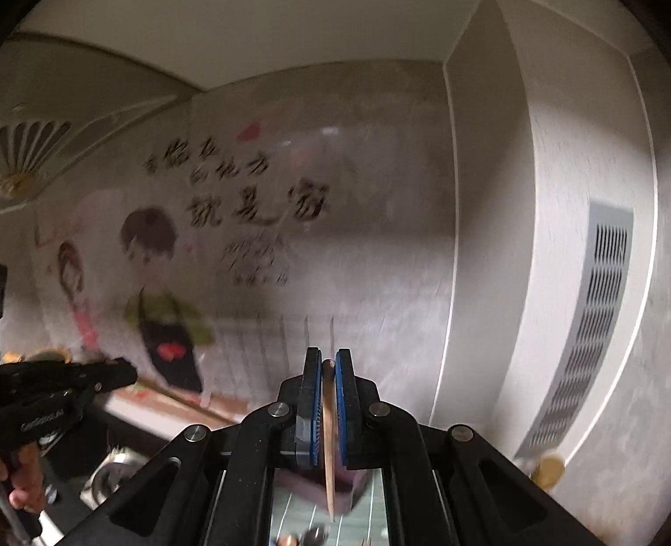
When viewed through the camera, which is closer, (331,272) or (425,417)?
(331,272)

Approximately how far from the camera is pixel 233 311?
1.407ft

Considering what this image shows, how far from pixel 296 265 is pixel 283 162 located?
0.495ft

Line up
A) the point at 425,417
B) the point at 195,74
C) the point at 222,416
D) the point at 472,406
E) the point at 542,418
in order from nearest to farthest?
the point at 542,418, the point at 195,74, the point at 472,406, the point at 425,417, the point at 222,416

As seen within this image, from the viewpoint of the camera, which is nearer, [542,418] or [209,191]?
[542,418]

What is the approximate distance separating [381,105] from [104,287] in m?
0.680

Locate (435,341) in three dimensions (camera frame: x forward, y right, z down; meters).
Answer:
(0.398, 0.158, 0.107)

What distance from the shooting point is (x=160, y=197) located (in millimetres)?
389

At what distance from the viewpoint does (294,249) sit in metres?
0.386

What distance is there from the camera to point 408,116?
314mm

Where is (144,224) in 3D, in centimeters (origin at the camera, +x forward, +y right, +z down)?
(40.7, -35.3, -9.4)

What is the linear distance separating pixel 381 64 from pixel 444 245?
0.908 ft

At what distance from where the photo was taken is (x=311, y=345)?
1.404ft

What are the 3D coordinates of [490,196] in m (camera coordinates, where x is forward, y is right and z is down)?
(0.318, 0.213, -0.107)

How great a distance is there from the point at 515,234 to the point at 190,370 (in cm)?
64.1

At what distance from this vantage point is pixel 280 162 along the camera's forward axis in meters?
0.353

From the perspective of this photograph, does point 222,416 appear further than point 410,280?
Yes

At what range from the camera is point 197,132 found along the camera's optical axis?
0.351 metres

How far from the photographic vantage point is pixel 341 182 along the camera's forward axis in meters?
0.352

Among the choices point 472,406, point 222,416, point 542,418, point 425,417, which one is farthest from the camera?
point 222,416

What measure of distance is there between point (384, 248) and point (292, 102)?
24.7 centimetres

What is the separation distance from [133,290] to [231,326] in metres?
0.252

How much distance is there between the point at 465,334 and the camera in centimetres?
37.4
